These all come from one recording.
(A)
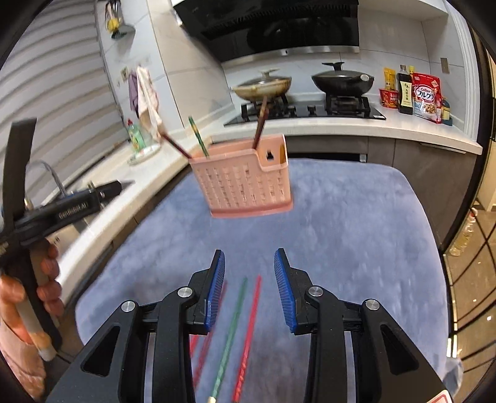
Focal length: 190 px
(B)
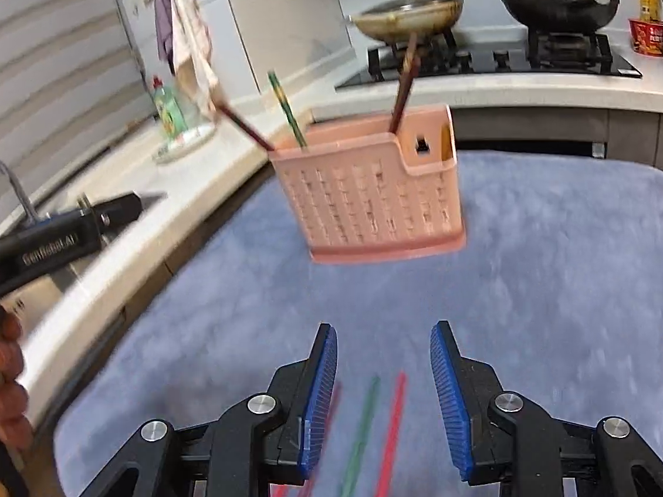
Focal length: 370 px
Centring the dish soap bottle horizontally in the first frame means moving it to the right.
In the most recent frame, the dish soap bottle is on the left.
